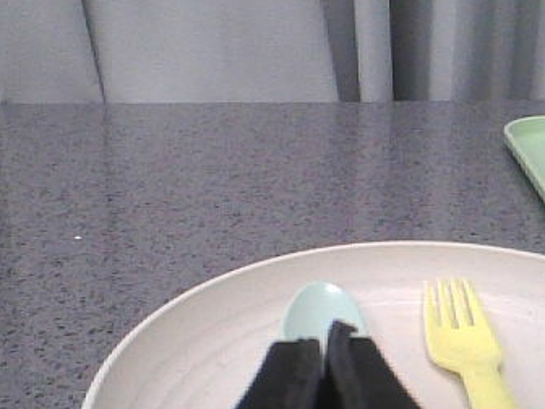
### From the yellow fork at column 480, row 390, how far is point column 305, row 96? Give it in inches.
16.9 in

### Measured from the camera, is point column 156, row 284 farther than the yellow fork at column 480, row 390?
Yes

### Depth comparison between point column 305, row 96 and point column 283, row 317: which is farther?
Point column 305, row 96

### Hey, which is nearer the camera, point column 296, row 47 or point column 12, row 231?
Point column 12, row 231

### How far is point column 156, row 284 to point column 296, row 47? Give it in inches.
13.1 in

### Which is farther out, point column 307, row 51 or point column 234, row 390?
Point column 307, row 51

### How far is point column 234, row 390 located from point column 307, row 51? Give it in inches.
16.2 in

